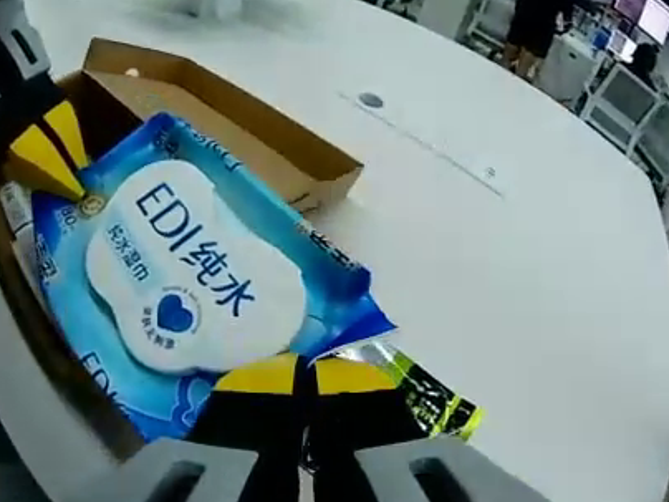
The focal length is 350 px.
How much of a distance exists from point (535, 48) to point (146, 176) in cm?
291.9

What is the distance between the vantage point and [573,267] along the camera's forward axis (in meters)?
0.389

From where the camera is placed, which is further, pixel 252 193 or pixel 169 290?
pixel 252 193

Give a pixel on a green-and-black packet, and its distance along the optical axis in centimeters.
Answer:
(428,398), 25.5 centimeters

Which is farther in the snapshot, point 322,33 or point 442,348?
point 322,33

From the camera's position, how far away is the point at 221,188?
0.152 metres

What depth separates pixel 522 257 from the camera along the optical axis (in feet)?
1.233

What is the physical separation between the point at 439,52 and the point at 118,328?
2.907 ft

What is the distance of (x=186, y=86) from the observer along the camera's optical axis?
40.0cm

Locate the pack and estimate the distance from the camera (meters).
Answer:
(189, 282), 0.131 meters

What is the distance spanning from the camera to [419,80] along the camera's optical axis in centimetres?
59.9

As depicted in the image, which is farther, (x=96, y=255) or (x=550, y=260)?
(x=550, y=260)

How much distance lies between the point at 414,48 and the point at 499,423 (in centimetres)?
77.8

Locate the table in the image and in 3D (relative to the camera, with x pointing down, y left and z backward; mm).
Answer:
(502,241), at (-6, -201, -384)

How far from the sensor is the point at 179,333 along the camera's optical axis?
0.122 meters

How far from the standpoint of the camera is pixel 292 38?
1.981 ft

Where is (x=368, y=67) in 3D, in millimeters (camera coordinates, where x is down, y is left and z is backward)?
(-339, -69, -584)

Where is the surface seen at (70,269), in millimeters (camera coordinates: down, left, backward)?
(13, 120, -127)

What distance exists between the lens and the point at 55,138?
0.126m

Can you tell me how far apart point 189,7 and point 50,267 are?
0.769 meters

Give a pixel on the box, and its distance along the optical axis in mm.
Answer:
[252, 131], 375 mm
